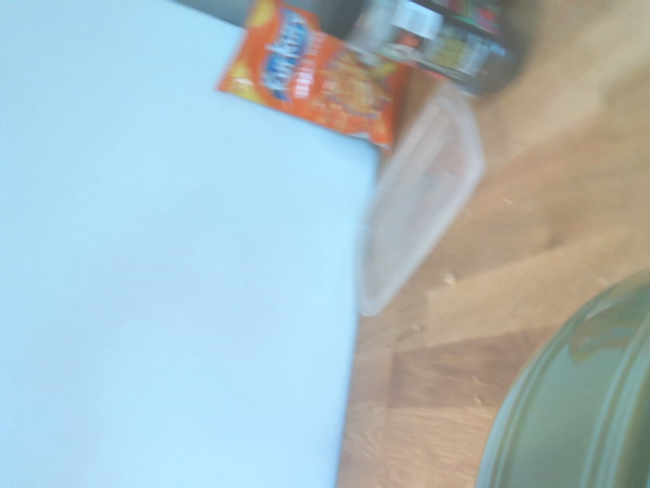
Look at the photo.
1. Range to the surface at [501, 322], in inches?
17.3 in
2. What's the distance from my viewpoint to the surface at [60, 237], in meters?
0.571 m
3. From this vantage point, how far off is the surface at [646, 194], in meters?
0.348 m
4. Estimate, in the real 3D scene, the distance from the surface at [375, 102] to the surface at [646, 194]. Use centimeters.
38.6 cm
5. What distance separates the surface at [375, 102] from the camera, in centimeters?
68.9 cm
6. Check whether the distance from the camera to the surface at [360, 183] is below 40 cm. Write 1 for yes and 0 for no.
0
